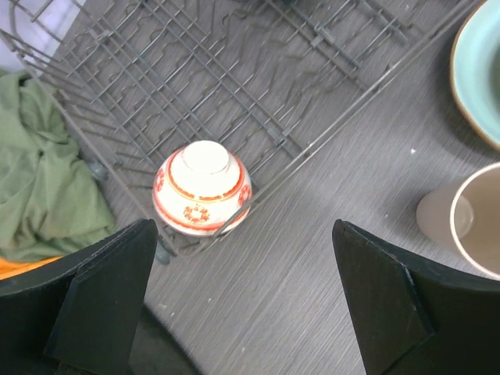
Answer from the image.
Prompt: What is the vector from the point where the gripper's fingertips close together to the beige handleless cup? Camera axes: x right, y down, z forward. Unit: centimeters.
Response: (24.9, 1.2, 18.3)

